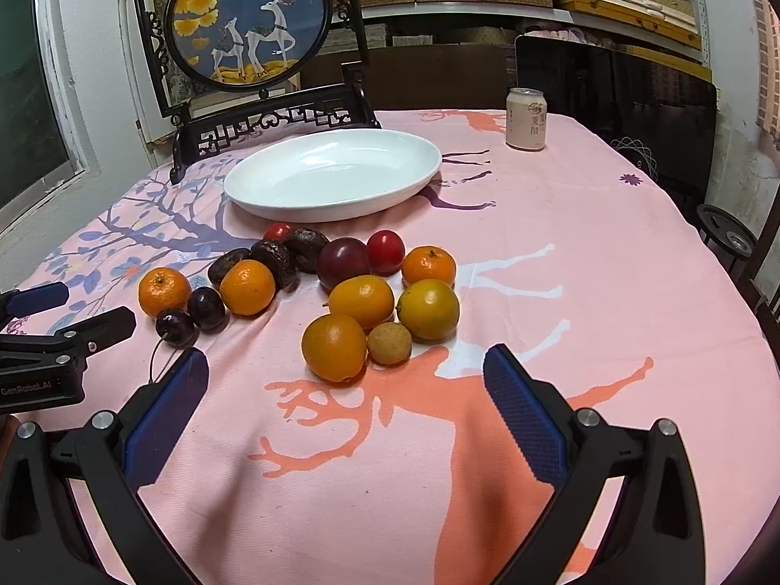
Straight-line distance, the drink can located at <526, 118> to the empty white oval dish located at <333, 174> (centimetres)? 29.4cm
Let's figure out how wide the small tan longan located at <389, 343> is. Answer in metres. 0.025m
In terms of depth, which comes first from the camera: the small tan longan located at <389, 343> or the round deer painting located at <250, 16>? the small tan longan
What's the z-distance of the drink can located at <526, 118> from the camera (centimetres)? 40.1cm
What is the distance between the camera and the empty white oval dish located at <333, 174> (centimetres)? 41.2cm
